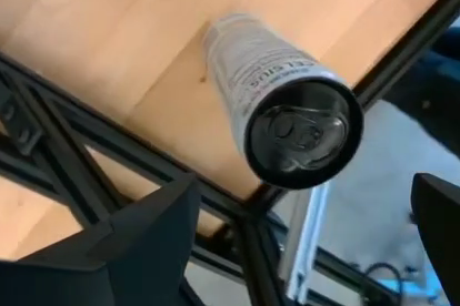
* **fingertips to the can:** 5.1 cm
